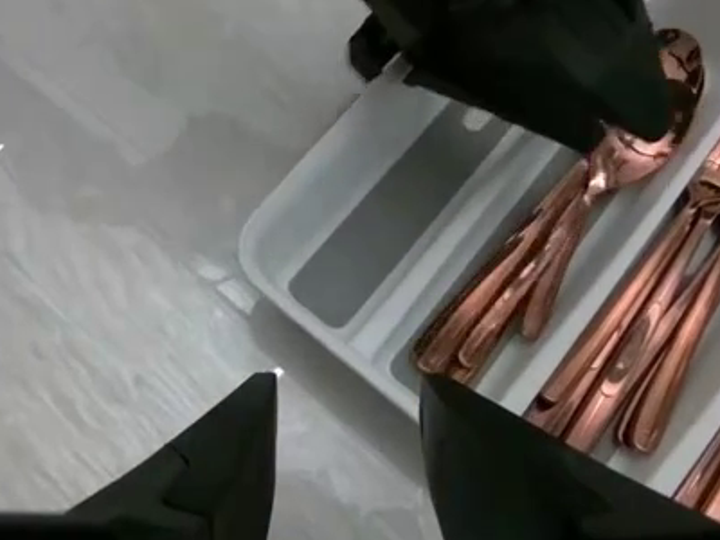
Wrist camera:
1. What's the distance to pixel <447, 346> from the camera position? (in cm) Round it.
About 24 centimeters.
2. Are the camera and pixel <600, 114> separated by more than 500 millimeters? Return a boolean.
False
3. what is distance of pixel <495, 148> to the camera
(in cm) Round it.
About 29 centimeters.
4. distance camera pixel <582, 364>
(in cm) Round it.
About 24 centimeters.
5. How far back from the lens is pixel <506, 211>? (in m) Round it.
About 0.28 meters.
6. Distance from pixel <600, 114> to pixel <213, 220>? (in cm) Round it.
About 16 centimeters.
